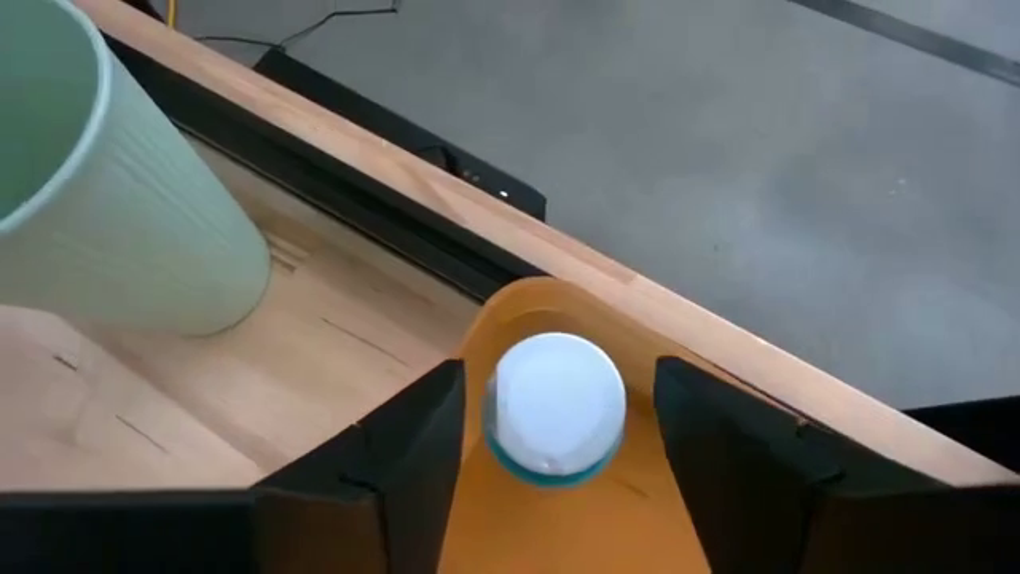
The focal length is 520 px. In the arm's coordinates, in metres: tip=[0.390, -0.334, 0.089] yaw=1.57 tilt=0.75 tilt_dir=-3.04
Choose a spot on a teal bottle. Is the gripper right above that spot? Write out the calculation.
Teal bottle: pixel (553, 408)
Going straight down, the gripper lands at: (571, 375)
Gap right in the picture: about -0.004 m
Gap up in the picture: about -0.009 m
Picture right, in the arm's axes = (cos(yaw), sin(yaw)) = (cos(1.57), sin(1.57)) = (0.001, 1.000)
Picture up, in the arm's axes = (-sin(yaw), cos(yaw)) = (-1.000, 0.001)
Move = gap right * picture right + gap up * picture up = -0.004 * (0.001, 1.000) + (-0.009) * (-1.000, 0.001) = (0.009, -0.004) m
New position = tip + move = (0.390, -0.334) + (0.009, -0.004) = (0.399, -0.338) m
Length of the move = sqrt(0.009^2 + (-0.004)^2) = 0.010 m
Lined up (within 0.02 m)? 0.010 < 0.02, so yes
